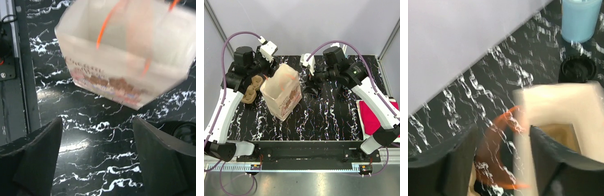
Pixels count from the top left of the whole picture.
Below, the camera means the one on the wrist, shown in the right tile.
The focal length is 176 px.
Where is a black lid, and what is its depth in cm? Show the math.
Pixel: (578, 69)
Endpoints: (560, 68), (596, 69)
Apparent span = sqrt((596 - 560)^2 + (69 - 68)^2) = 36 px
True span: about 9.0 cm
Depth = focal length * true span / apparent span = 176 * 9.0 / 36 = 44.0 cm
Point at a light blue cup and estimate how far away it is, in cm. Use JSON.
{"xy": [580, 17], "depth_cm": 49.4}
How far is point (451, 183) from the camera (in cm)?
8.9
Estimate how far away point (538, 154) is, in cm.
12.5
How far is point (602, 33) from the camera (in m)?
0.569
